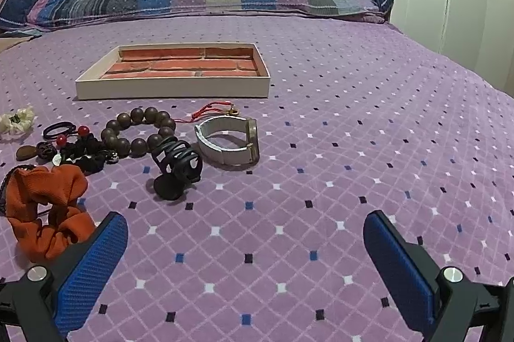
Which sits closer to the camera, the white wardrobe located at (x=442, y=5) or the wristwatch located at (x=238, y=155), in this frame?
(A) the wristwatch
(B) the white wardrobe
A
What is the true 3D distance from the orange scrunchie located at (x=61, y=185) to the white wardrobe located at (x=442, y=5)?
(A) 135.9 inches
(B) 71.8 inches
B
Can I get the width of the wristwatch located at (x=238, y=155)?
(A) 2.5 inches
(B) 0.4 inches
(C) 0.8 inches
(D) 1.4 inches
A
